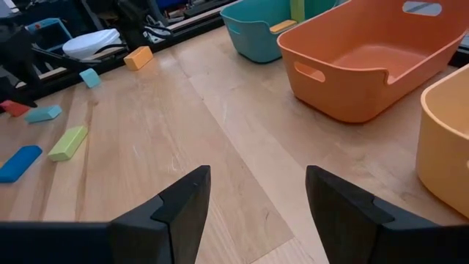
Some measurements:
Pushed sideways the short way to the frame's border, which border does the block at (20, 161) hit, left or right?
Left

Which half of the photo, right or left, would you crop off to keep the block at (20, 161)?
Right

